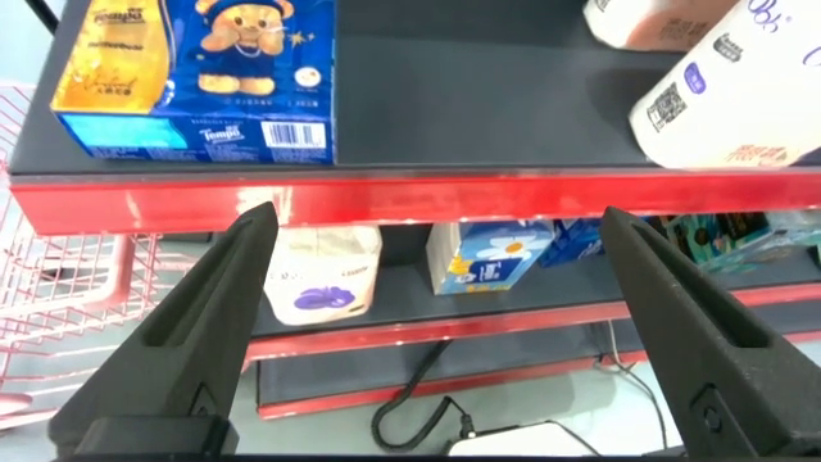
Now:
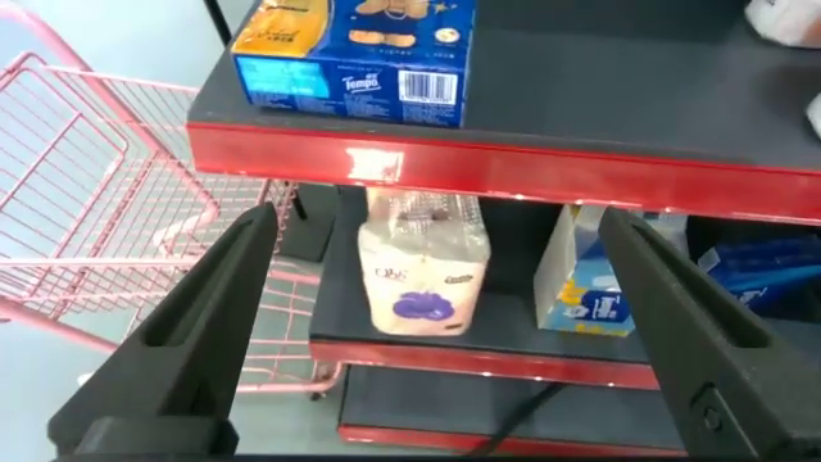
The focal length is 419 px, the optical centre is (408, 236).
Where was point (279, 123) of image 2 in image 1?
[133, 177]
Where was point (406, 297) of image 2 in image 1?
[306, 293]
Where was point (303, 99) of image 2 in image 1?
[157, 150]
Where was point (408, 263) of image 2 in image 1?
[303, 266]
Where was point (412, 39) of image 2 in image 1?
[270, 84]
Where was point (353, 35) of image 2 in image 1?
[203, 82]
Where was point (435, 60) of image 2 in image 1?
[299, 110]
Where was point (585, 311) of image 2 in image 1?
[473, 276]
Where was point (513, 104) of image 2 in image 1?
[385, 129]
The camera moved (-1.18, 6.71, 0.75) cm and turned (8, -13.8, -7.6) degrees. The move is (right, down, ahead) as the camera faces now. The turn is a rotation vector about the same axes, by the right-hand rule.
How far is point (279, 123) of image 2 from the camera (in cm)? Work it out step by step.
Same point in image 1: (133, 177)
Lens distortion: small
With the camera's turn undone = (133, 177) rotated by (-8, 13.8, 7.6) degrees = (267, 214)
Disparity in y = 214 - 123 = 91 px
Pixels from centre = 214 - 236 = -22 px
Depth = (focal length * move down - pixels from centre * move ahead) / disparity = (419 * 6.71 - (-22) * 0.75) / 91 = (2811.49 - (-16.5)) / 91 = 2827.99 / 91 = 31.1 cm
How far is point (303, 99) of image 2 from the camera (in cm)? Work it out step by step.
Same point in image 1: (157, 150)
Lens distortion: small
With the camera's turn undone = (157, 150) rotated by (-8, 13.8, 7.6) degrees = (290, 193)
Disparity in y = 193 - 99 = 94 px
Pixels from centre = 193 - 236 = -43 px
Depth = (focal length * move down - pixels from centre * move ahead) / disparity = (419 * 6.71 - (-43) * 0.75) / 94 = (2811.49 - (-32.25)) / 94 = 2843.74 / 94 = 30.3 cm
